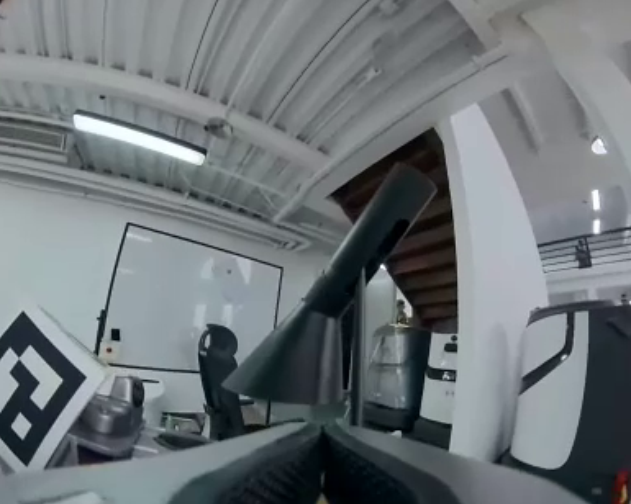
Q1. What's the range from the camera to the surface at column 302, row 261?
A1. about 4.11 meters

Q2. What's the range from the camera to the surface at column 281, row 243?
A2. about 3.80 meters

Q3. What's the range from the camera to the surface at column 240, row 82?
A3. about 1.53 meters

Q4. What's the range from the camera to the surface at column 549, row 211?
A4. about 4.57 meters

Q5. What's the range from the camera to the surface at column 523, row 169?
A5. about 4.45 meters

Q6. What's the range from the camera to the surface at column 177, row 367?
A6. about 1.39 meters

